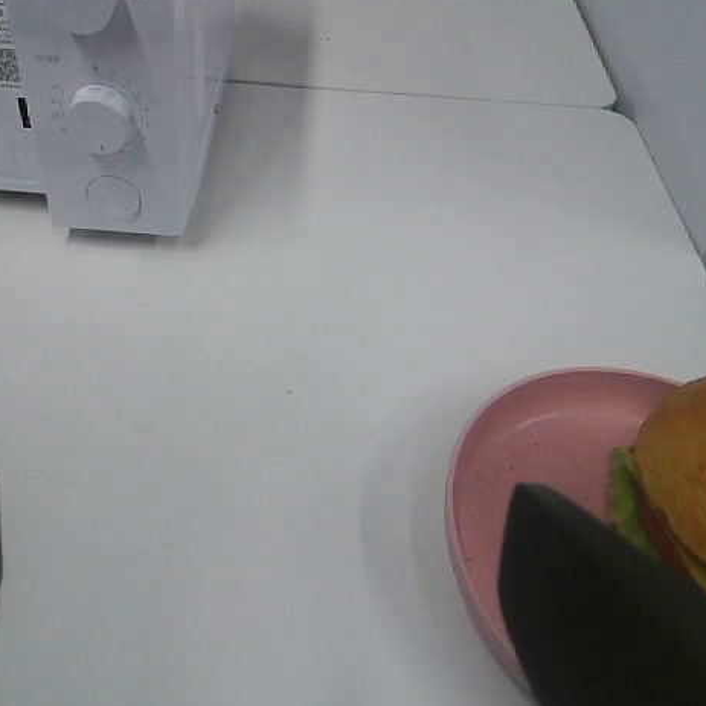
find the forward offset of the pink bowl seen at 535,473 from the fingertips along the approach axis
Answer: approximately 241 millimetres
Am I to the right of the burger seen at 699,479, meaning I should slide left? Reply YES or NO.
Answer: NO
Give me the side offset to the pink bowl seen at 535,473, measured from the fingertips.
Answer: right 141 millimetres
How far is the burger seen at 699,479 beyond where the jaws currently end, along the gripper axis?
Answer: approximately 161 millimetres
